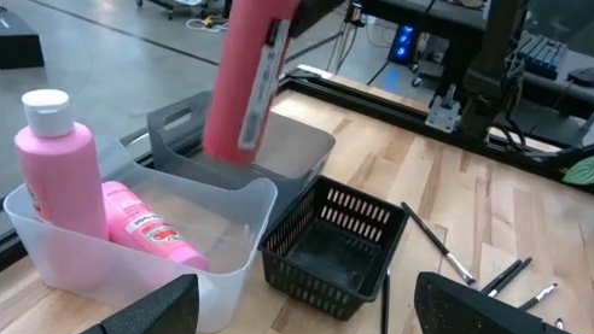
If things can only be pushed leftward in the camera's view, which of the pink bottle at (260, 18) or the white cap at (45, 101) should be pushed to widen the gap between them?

the white cap

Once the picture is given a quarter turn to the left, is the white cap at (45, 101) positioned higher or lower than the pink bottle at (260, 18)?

lower

